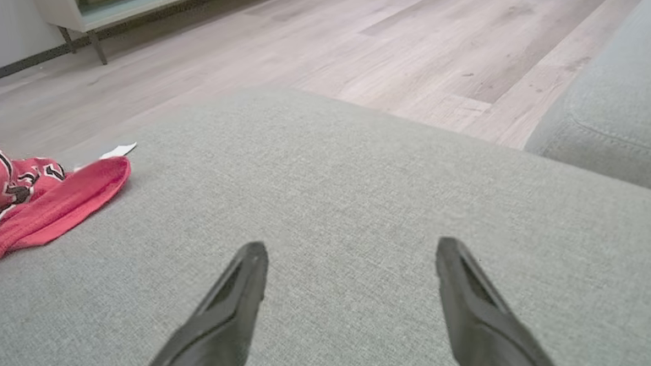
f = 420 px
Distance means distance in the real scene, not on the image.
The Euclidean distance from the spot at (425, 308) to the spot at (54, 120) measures 158 cm.
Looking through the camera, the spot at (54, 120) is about 144 cm away.
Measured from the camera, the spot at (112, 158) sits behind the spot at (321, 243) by 9 cm.
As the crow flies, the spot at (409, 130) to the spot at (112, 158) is 26 cm.
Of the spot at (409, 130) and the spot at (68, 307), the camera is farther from the spot at (409, 130).
